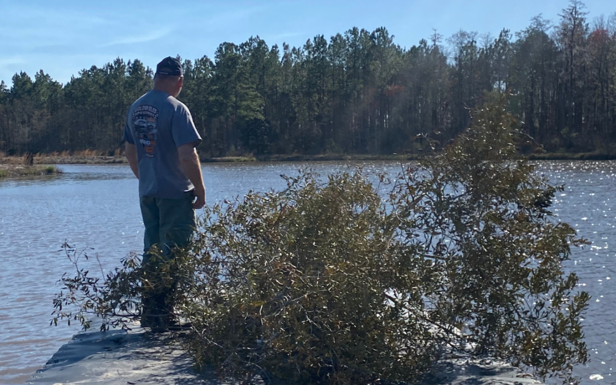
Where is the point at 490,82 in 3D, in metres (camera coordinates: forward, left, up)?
(58.81, -17.04, 10.26)

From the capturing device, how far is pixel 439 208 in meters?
4.30

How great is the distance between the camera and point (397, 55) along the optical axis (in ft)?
233

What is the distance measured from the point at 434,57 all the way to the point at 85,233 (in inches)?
2096

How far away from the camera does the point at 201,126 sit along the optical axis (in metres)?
72.0

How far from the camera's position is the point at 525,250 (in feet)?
13.6

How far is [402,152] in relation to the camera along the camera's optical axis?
558cm

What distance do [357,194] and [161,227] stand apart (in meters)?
1.53

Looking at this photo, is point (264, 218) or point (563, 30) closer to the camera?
point (264, 218)

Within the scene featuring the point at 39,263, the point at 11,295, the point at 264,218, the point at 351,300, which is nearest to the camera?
the point at 351,300

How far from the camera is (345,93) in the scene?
71.4 metres

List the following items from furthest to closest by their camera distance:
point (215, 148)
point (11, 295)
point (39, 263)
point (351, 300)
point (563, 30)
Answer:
point (215, 148), point (563, 30), point (39, 263), point (11, 295), point (351, 300)

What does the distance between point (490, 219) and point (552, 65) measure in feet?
190

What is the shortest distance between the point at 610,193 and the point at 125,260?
19.6 m

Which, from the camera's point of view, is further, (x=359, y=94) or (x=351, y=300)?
(x=359, y=94)

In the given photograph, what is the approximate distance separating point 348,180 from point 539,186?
1333mm

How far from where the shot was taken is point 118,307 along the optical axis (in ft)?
15.9

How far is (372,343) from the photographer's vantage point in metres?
3.78

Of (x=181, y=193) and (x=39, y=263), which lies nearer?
(x=181, y=193)

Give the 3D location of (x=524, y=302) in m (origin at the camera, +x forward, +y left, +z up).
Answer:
(4.25, -1.46, -0.74)

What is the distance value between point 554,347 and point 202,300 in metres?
2.38

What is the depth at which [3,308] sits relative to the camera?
6.49m

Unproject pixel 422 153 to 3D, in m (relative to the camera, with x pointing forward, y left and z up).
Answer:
(4.64, -0.84, 0.29)
